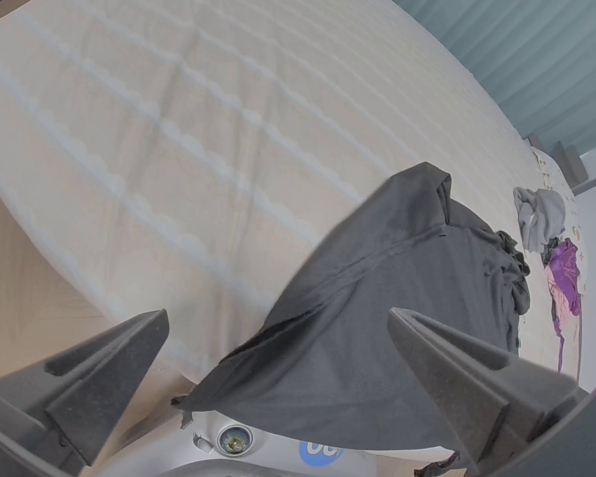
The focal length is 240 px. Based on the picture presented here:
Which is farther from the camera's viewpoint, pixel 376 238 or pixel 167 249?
pixel 376 238

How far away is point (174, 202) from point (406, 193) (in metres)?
0.260

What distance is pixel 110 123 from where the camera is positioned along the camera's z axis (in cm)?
16.8

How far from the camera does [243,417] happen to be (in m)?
0.176

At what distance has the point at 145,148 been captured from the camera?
0.181 meters

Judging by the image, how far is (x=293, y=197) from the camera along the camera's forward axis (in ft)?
0.784

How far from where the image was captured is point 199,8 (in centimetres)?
24.9

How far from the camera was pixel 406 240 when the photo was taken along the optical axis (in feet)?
0.919

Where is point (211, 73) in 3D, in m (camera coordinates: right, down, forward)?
(-0.101, -0.191, 0.229)

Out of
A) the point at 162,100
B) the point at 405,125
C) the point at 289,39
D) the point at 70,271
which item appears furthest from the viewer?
the point at 405,125

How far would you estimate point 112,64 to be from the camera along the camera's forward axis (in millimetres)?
175

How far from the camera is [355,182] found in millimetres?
281

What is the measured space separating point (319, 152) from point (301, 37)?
0.816ft

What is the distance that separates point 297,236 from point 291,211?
0.025m

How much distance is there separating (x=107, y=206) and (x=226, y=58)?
0.230 meters

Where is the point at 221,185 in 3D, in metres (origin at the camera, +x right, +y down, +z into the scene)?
(-0.070, -0.047, 0.208)

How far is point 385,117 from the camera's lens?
1.155 feet

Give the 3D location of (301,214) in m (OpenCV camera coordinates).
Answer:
(0.003, -0.024, 0.238)

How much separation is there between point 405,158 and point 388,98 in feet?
0.441

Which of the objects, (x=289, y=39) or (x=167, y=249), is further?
(x=289, y=39)

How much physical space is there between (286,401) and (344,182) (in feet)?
0.751

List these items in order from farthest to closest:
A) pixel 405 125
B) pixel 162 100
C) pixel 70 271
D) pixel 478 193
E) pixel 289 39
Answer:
pixel 478 193 → pixel 405 125 → pixel 289 39 → pixel 162 100 → pixel 70 271
